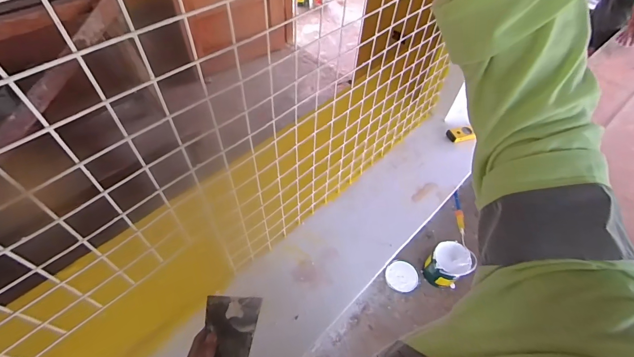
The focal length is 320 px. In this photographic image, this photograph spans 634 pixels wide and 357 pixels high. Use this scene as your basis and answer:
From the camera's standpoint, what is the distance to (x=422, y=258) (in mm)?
1716

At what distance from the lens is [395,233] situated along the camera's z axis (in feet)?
3.03

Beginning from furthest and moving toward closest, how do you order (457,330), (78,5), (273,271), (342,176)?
(78,5), (342,176), (273,271), (457,330)

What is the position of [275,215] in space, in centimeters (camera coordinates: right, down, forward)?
(-10.1, 9.1, 78.4)

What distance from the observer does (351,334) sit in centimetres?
147.9

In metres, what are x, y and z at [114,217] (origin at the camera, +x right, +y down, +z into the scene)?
(-0.272, 0.052, 0.431)

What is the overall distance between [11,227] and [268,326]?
0.57 metres

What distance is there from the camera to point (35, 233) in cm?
36.0

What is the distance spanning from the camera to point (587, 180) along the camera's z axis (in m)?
0.21

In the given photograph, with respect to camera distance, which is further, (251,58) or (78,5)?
(251,58)

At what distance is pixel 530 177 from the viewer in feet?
0.76

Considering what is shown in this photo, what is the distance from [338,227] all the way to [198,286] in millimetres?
408

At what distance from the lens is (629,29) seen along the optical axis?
1.96 meters

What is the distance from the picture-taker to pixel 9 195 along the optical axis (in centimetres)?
32.0

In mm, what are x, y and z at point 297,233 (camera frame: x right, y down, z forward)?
(-55, 155, 911)

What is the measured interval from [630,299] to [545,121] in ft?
0.39

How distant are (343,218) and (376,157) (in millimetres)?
255

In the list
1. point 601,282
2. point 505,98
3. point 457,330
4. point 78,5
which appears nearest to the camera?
point 601,282

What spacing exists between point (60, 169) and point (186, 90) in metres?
1.96

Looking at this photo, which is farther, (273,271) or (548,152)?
(273,271)

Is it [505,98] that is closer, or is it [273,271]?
[505,98]

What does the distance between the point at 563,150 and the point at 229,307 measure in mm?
467

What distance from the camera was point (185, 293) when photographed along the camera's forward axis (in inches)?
32.68
